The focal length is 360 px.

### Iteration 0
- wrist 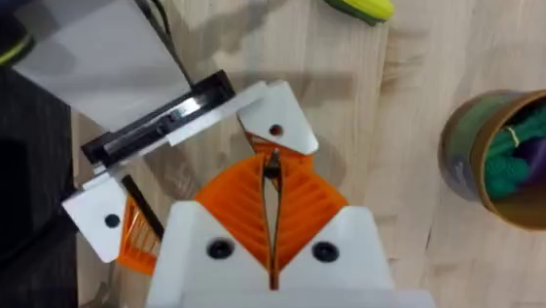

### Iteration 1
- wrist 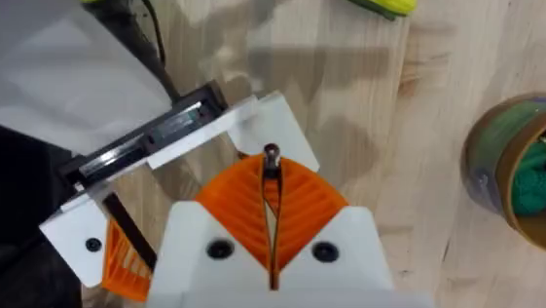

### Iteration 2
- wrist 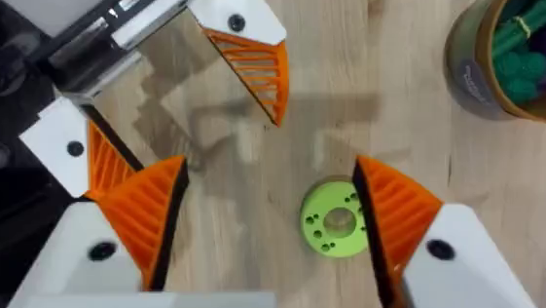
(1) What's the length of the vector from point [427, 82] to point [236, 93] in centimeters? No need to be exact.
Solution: 21
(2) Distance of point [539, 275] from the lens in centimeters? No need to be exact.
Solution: 44
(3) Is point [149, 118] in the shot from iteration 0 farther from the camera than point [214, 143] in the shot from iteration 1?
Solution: Nope
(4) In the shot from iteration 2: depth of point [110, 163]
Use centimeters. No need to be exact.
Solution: 23
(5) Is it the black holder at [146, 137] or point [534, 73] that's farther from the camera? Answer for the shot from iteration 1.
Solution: point [534, 73]
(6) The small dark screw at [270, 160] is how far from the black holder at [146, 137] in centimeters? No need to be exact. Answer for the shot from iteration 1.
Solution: 7
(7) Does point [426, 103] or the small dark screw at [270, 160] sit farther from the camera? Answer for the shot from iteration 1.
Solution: point [426, 103]
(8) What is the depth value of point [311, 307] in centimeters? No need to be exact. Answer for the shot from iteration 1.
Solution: 10
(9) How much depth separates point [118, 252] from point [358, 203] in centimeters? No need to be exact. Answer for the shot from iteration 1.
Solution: 18
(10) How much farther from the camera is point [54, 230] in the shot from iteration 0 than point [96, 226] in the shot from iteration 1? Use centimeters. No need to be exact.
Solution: 13
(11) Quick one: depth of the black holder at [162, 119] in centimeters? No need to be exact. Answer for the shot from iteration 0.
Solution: 22
